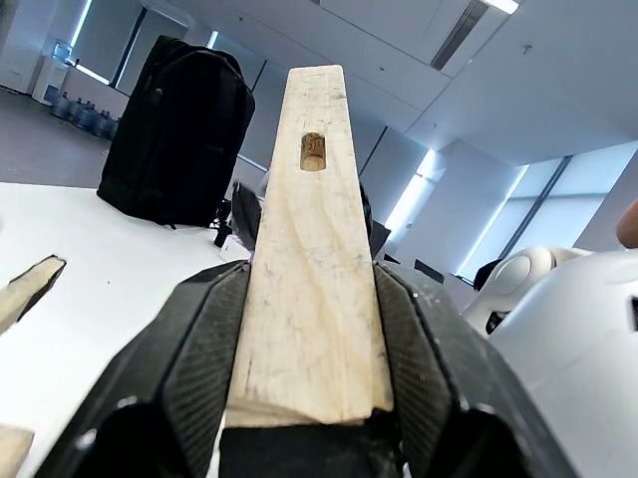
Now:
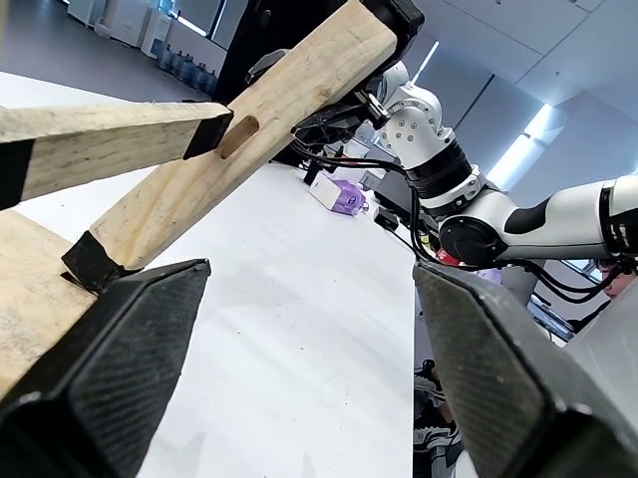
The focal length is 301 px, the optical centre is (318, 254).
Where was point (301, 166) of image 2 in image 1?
[212, 225]
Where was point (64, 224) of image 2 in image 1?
out of view
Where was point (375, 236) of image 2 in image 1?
hidden
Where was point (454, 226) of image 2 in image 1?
moved
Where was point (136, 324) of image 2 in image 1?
on the gripper
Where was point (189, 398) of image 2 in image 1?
out of view
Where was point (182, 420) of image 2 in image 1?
out of view
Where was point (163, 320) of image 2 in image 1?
on the gripper
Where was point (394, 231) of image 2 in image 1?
hidden
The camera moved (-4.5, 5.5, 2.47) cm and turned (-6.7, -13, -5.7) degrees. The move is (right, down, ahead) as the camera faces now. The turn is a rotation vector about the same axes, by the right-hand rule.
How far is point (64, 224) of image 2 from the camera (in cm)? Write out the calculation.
Match in image 1: out of view, so can't triangulate
Depth by eye ~ 25.2 cm
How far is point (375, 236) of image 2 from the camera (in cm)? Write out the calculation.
Match in image 1: hidden, so can't triangulate
Depth by eye ~ 77.8 cm
